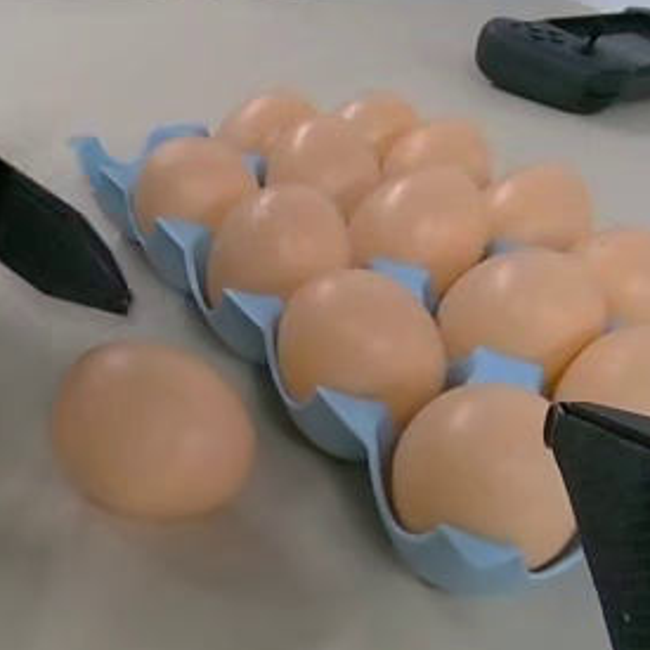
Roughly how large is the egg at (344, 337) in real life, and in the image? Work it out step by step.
Actual span ≈ 4.2 cm
Endpoints: (279, 323), (445, 361)
Span in the image = sqrt((445 - 279)^2 + (361 - 323)^2) = 170 px
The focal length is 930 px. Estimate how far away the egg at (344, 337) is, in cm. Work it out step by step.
Distance = focal length * actual span / span in the image = 930 * 4.2 / 170 = 23.0 cm
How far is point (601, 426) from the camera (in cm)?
9.5
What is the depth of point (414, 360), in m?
0.227
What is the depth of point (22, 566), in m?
0.225
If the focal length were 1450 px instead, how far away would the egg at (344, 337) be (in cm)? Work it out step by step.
Distance = focal length * actual span / span in the image = 1450 * 4.2 / 170 = 35.8 cm
